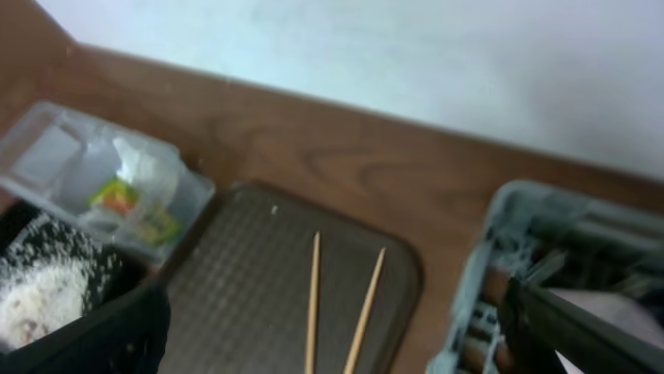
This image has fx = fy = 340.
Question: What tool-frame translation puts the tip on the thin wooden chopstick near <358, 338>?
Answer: 3.0 cm right, 22.3 cm down and 18.4 cm forward

